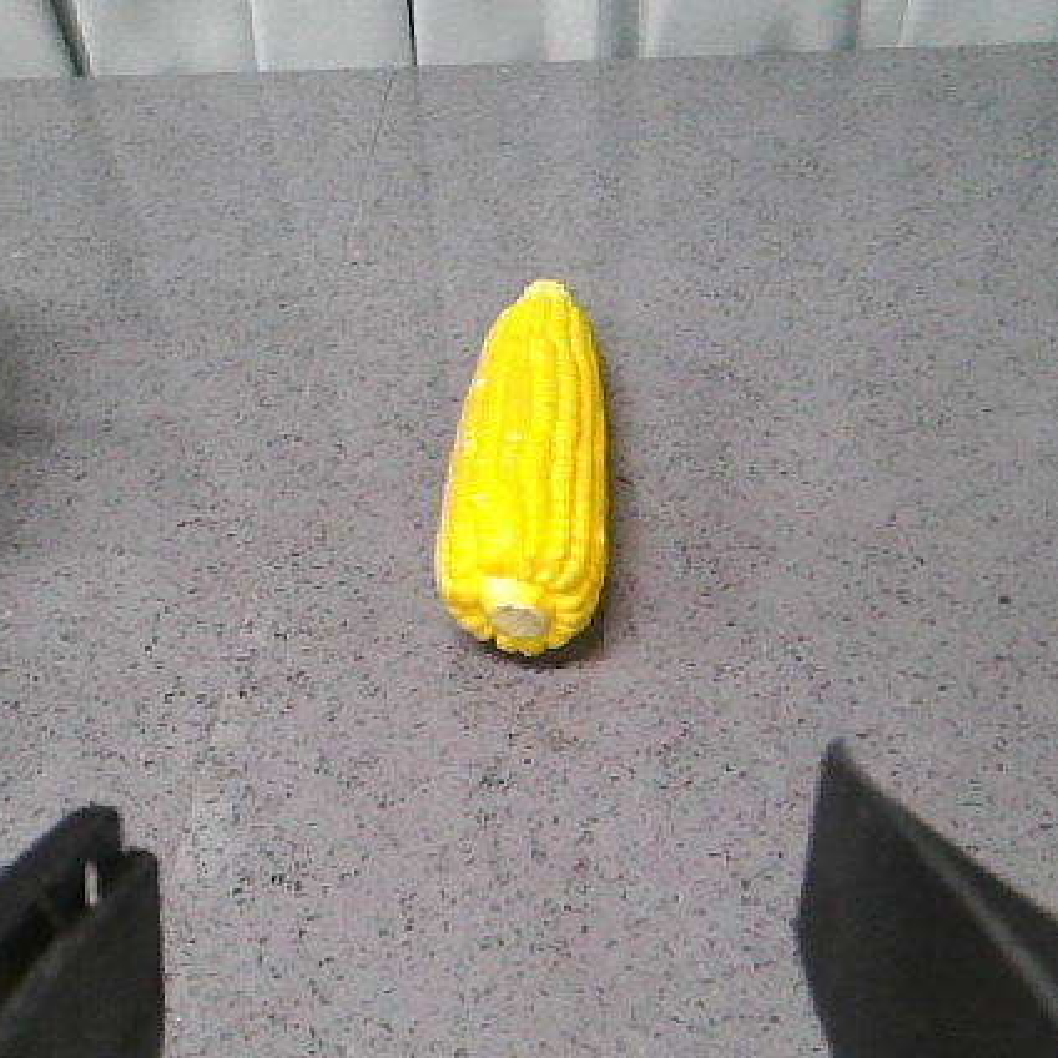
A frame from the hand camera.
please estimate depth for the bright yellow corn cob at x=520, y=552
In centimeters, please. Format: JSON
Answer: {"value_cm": 34.9}
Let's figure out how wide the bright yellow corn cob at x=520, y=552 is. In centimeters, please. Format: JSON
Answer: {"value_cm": 4.9}
